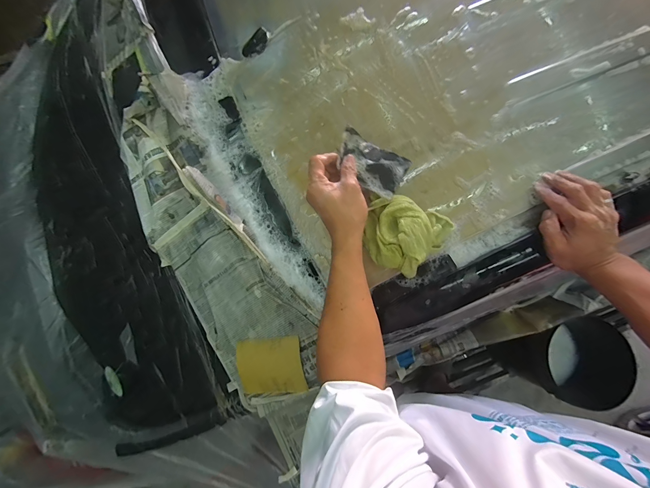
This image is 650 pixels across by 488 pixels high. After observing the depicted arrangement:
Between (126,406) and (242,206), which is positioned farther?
(126,406)

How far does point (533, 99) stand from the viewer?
17.92 inches

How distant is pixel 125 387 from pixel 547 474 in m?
0.893

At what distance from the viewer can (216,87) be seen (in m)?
0.566

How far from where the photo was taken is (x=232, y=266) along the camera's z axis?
551mm

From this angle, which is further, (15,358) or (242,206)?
(15,358)

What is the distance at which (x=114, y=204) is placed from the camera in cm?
68.2

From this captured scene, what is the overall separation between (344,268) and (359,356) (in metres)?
0.111

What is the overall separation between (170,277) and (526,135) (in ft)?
2.445

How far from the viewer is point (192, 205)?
0.580 meters

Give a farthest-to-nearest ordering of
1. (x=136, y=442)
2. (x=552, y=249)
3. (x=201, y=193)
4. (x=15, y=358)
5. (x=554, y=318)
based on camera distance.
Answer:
(x=15, y=358), (x=136, y=442), (x=554, y=318), (x=201, y=193), (x=552, y=249)

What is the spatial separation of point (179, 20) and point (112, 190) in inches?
16.76

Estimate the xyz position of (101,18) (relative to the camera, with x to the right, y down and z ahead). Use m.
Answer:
(-0.598, -0.603, 0.737)

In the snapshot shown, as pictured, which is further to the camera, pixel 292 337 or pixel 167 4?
pixel 167 4

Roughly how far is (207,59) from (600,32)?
742 millimetres

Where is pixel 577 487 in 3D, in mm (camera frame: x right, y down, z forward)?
(178, 172, 194)

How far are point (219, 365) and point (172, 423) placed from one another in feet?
0.745

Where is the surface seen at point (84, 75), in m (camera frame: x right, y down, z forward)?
(-0.658, -0.461, 0.754)

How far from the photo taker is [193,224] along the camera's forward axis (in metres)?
0.578

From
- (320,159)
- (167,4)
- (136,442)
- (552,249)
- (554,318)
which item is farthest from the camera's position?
(136,442)

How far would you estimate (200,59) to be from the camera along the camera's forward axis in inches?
23.21

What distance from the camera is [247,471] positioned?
0.686 metres

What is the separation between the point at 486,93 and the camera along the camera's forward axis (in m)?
0.466
